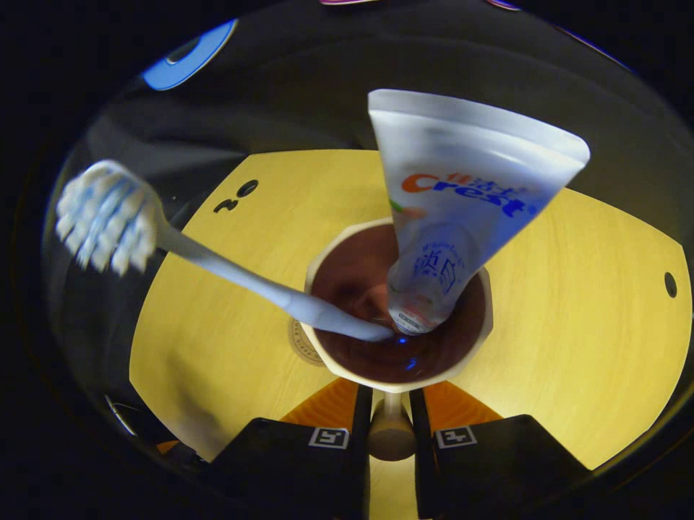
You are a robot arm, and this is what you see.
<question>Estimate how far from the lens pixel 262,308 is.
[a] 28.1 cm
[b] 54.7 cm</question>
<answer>a</answer>
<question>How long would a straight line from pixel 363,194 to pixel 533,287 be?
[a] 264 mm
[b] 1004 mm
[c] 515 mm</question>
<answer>a</answer>
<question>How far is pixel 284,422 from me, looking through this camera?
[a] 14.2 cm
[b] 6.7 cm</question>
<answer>b</answer>
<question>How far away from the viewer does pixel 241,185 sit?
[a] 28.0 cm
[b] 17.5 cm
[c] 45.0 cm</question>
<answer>c</answer>
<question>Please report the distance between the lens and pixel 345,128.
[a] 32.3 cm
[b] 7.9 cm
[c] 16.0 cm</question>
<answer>a</answer>
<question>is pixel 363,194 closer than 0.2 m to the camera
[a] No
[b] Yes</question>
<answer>a</answer>
